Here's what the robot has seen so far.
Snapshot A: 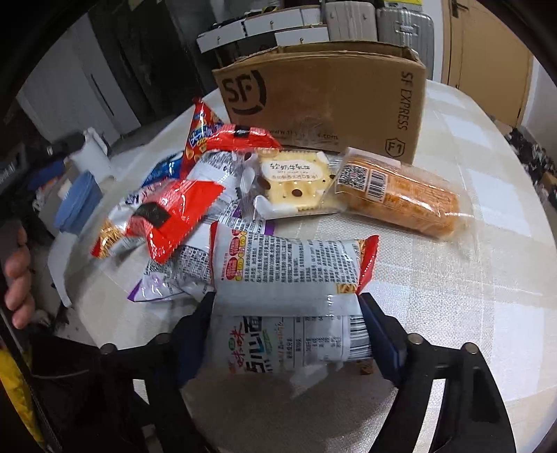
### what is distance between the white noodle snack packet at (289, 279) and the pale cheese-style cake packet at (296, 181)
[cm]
9.0 centimetres.

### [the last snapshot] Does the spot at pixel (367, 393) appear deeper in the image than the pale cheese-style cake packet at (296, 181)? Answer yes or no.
No.

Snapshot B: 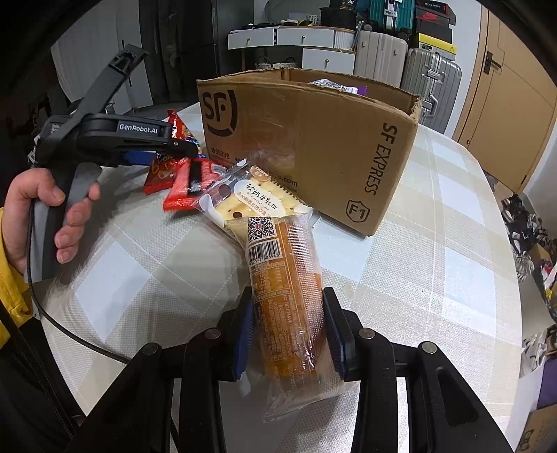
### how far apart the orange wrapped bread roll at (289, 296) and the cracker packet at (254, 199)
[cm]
9.4 centimetres.

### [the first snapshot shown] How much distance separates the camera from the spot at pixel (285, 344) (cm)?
8.5 centimetres.

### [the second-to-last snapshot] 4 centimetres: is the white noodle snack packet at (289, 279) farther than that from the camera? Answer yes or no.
Yes.

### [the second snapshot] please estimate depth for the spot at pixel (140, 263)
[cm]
16.1 centimetres.

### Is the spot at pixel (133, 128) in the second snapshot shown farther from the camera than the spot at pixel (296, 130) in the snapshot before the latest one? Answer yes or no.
No.

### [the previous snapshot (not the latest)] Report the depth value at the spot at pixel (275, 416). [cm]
10.4 centimetres.

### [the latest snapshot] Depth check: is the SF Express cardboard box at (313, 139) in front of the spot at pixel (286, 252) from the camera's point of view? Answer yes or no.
No.

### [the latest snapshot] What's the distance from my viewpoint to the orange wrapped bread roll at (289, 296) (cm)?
10.7 centimetres.

